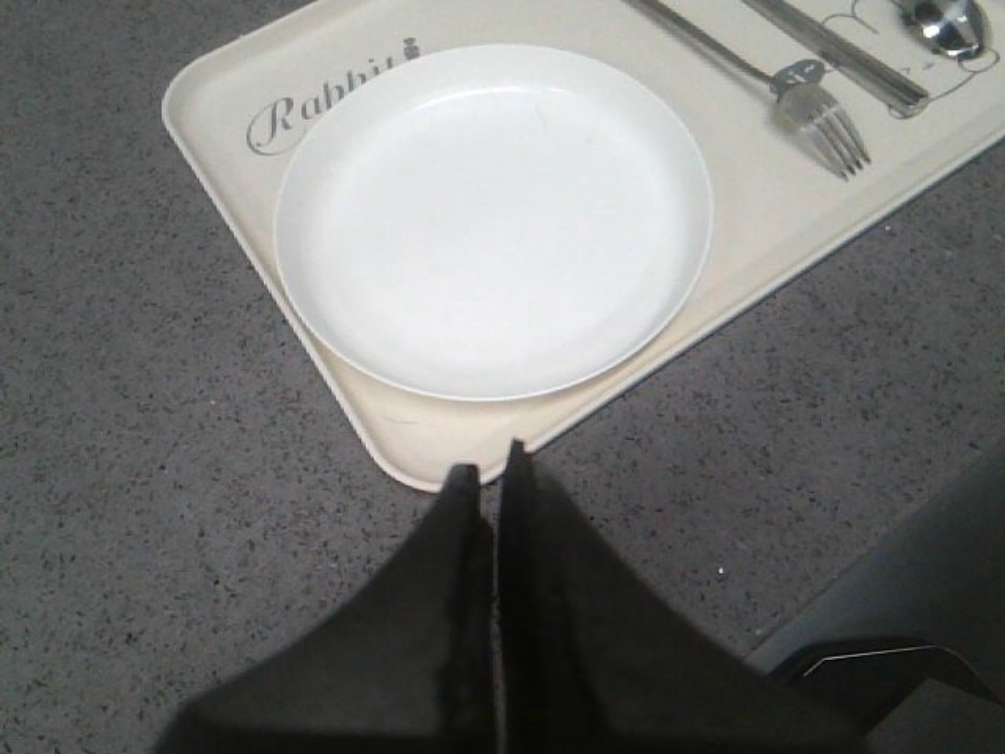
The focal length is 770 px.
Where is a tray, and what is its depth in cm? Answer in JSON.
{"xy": [242, 106], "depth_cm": 38.4}
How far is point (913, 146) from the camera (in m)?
0.342
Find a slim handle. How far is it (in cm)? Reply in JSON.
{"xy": [891, 87], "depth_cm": 35.7}
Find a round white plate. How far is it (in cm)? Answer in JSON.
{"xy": [493, 215], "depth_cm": 33.9}
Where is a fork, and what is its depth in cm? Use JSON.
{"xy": [807, 106], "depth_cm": 34.4}
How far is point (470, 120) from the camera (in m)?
0.366
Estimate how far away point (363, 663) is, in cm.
6.6
